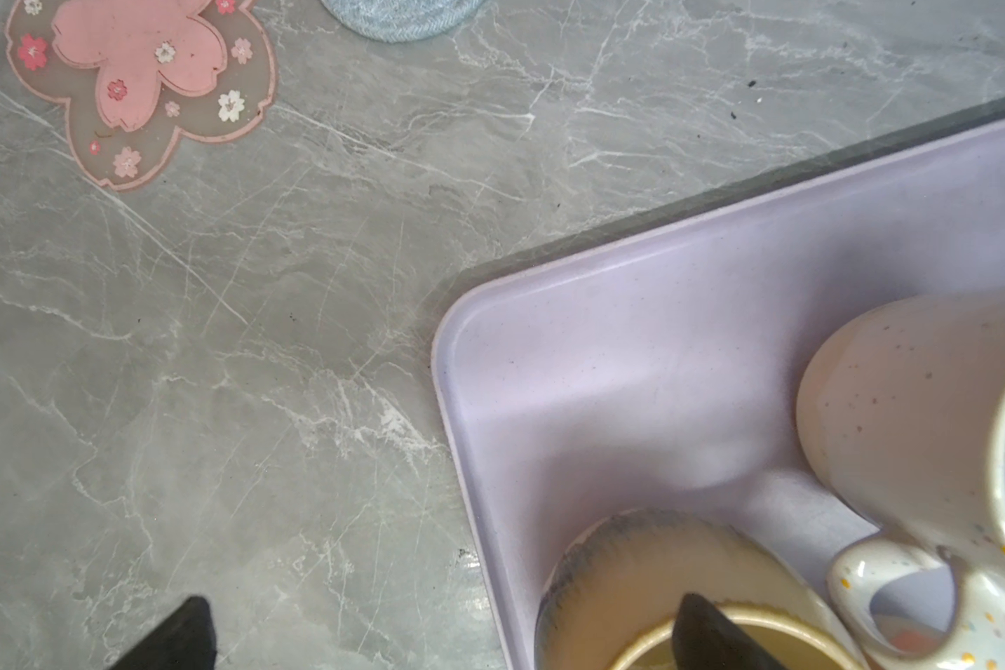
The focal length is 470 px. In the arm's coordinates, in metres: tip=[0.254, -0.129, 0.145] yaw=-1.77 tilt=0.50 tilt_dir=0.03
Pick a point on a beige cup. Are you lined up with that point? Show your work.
Beige cup: pixel (655, 553)
Where the gripper would land: (474, 477)
Offset right in the image ≈ 0.062 m
Offset up in the image ≈ -0.009 m
Image right, in the arm's axes = (cos(yaw), sin(yaw)) = (cos(-1.77), sin(-1.77)) = (-0.198, -0.980)
Image up, in the arm's axes = (-sin(yaw), cos(yaw)) = (0.980, -0.198)
Move = offset right * image right + offset up * image up = 0.062 * (-0.198, -0.980) + (-0.009) * (0.980, -0.198) = (-0.021, -0.059) m
Goal = tip + move = (0.254, -0.129) + (-0.021, -0.059) = (0.233, -0.188) m
Length of the move = sqrt((-0.021)^2 + (-0.059)^2) = 0.063 m
Lined up (within 0.02 m)? 0.063 >= 0.02, so no
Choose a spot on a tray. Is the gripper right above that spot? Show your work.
Tray: pixel (618, 364)
Where the gripper would land: (474, 477)
Offset right in the image ≈ 0.066 m
Offset up in the image ≈ 0.049 m
Image right, in the arm's axes = (cos(yaw), sin(yaw)) = (cos(-1.77), sin(-1.77)) = (-0.198, -0.980)
Image up, in the arm's axes = (-sin(yaw), cos(yaw)) = (0.980, -0.198)
Move = offset right * image right + offset up * image up = 0.066 * (-0.198, -0.980) + 0.049 * (0.980, -0.198) = (0.035, -0.074) m
Goal = tip + move = (0.254, -0.129) + (0.035, -0.074) = (0.289, -0.203) m
Length of the move = sqrt(0.035^2 + (-0.074)^2) = 0.082 m
Lined up (within 0.02 m)? 0.082 >= 0.02, so no
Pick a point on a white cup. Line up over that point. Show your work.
White cup: pixel (968, 399)
Where the gripper would land: (474, 477)
Offset right in the image ≈ 0.133 m
Offset up in the image ≈ 0.040 m
Image right, in the arm's axes = (cos(yaw), sin(yaw)) = (cos(-1.77), sin(-1.77)) = (-0.198, -0.980)
Image up, in the arm's axes = (-sin(yaw), cos(yaw)) = (0.980, -0.198)
Move = offset right * image right + offset up * image up = 0.133 * (-0.198, -0.980) + 0.040 * (0.980, -0.198) = (0.013, -0.138) m
Goal = tip + move = (0.254, -0.129) + (0.013, -0.138) = (0.267, -0.267) m
Length of the move = sqrt(0.013^2 + (-0.138)^2) = 0.139 m
Lined up before the move (within 0.02 m)? 0.139 >= 0.02, so no
